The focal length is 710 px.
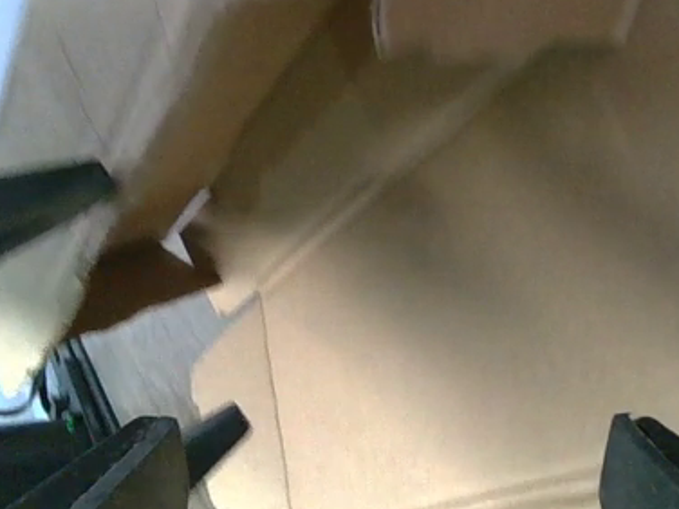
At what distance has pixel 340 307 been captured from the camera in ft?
0.763

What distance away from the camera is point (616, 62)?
0.461 feet

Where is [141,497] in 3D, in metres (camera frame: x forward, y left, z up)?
(0.084, 0.022, -0.028)

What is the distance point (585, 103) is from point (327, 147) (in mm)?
112

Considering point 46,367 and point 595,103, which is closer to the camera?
point 595,103

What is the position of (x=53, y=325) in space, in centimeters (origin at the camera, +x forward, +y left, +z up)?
(19.5, 7.7, -1.9)

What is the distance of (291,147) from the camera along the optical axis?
0.874 ft

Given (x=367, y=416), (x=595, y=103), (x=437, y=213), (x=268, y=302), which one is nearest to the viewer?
(x=595, y=103)

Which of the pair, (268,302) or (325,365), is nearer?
(325,365)

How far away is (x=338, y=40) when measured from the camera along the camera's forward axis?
0.239 meters

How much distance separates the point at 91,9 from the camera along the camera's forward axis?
0.128 metres

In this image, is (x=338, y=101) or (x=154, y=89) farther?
(x=338, y=101)

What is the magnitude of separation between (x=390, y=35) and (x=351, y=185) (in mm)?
129

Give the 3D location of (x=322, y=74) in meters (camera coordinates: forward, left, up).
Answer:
(0.247, 0.006, 0.064)

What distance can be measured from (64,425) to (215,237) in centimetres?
24.1

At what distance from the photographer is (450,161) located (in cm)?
18.6

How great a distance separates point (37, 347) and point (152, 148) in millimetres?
99

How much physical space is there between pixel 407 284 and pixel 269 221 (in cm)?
9.4

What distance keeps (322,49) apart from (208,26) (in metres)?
0.144

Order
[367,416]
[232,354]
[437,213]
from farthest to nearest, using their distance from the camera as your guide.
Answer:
1. [232,354]
2. [367,416]
3. [437,213]

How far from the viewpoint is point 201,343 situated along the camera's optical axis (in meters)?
0.340

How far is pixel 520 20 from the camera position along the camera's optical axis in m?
0.117

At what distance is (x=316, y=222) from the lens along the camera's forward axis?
0.813 feet
